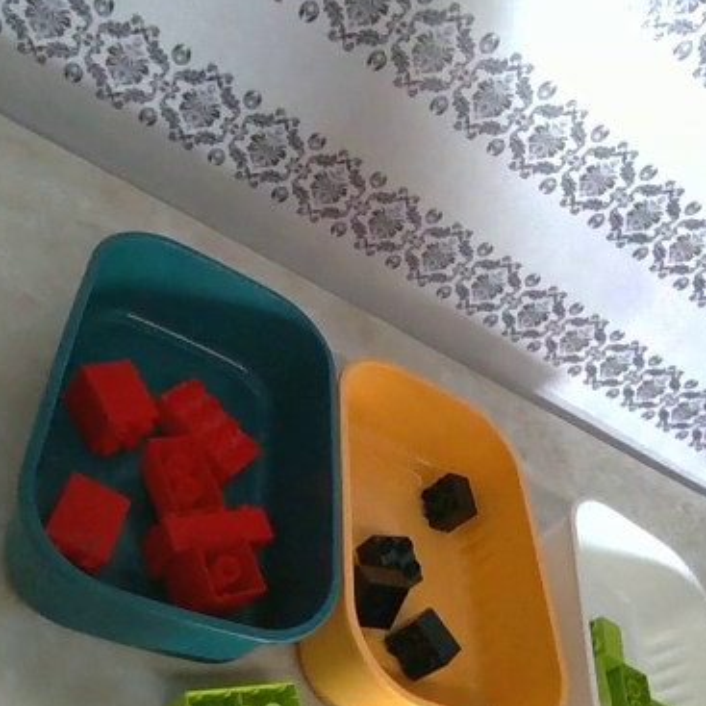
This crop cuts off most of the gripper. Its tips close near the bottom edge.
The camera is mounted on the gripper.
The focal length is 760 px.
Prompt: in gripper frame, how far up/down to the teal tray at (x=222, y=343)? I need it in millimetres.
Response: down: 108 millimetres

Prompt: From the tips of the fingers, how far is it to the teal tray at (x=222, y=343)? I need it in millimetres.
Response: 435 millimetres

